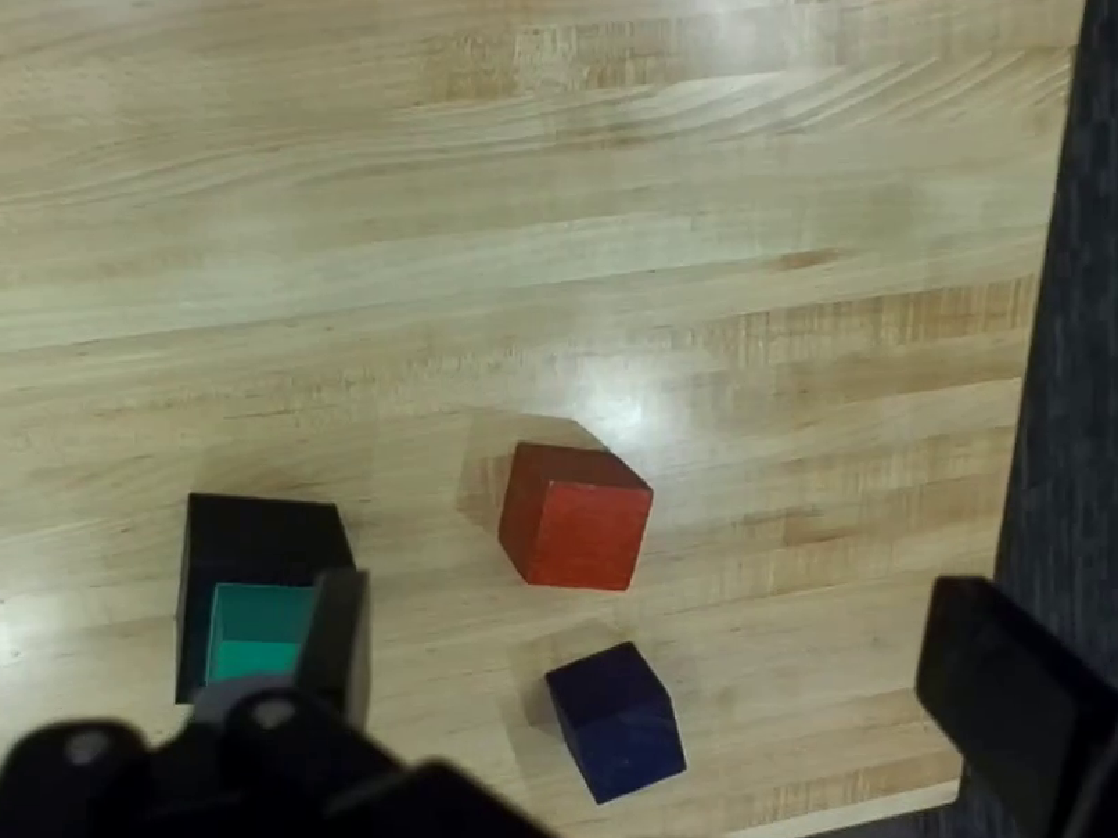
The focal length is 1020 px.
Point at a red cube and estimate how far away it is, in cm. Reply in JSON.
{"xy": [588, 527], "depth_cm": 44.0}
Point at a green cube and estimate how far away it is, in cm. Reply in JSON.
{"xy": [258, 632], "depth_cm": 37.1}
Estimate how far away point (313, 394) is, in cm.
44.4
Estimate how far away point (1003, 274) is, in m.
0.501
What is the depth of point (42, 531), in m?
0.440
